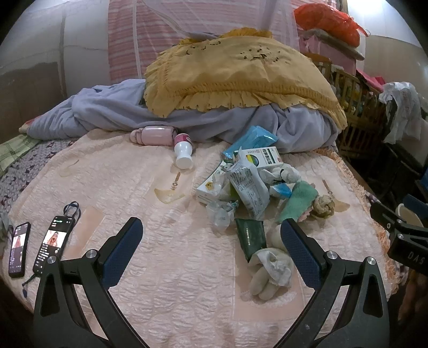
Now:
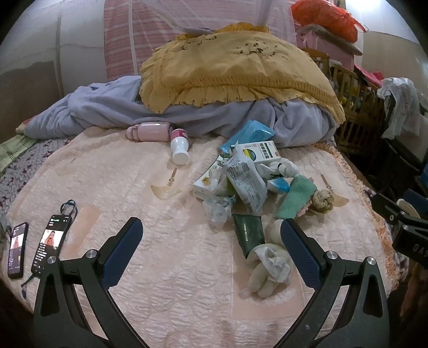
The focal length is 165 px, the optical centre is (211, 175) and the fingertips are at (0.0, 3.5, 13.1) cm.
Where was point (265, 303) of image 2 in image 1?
[266, 305]
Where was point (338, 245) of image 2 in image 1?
[338, 249]
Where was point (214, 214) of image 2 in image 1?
[217, 218]
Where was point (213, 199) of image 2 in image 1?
[216, 203]
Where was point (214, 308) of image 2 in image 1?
[216, 310]
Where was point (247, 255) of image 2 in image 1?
[249, 258]
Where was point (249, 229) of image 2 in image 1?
[251, 233]
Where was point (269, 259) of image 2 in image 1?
[271, 262]
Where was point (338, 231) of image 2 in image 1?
[338, 235]
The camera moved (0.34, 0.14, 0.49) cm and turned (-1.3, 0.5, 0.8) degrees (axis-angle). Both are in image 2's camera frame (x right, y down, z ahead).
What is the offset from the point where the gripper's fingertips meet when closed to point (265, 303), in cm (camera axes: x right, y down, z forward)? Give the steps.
In image 1: (266, 305)
Lens distortion: too large to triangulate
Depth by eye ≈ 15.9 cm
Right of the camera ≈ 7.0 cm
Down from the camera ≈ 16.8 cm
Offset = (right, down, depth) - fingertips = (7.0, 16.8, 15.9) - (0.0, 3.5, 13.1) = (7.0, 13.3, 2.8) cm
Would the fingertips close on that exact spot? no
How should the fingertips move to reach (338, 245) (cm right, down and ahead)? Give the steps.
In image 1: (338, 249)
Lens distortion: too large to triangulate
Depth by eye ≈ 20.2 cm
Right of the camera ≈ 21.8 cm
Down from the camera ≈ 12.2 cm
Offset = (right, down, depth) - fingertips = (21.8, 12.2, 20.2) - (0.0, 3.5, 13.1) = (21.8, 8.7, 7.1) cm
Would the fingertips close on that exact spot? no
